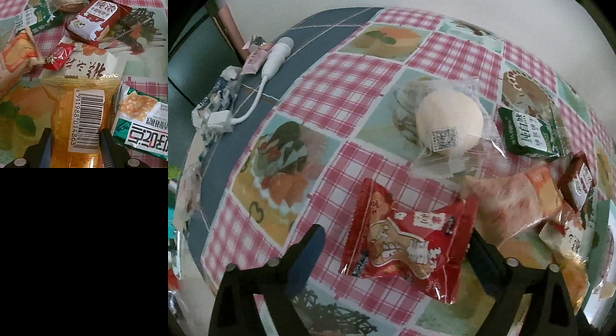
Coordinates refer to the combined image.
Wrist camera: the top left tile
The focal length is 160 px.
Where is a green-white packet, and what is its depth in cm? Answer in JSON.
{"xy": [146, 123], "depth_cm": 13.0}
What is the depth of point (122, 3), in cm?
21.2
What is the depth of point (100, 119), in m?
0.11
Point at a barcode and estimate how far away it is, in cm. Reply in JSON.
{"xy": [80, 115], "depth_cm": 11.4}
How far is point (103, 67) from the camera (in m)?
0.16
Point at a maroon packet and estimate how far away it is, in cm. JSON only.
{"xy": [95, 19], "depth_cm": 18.1}
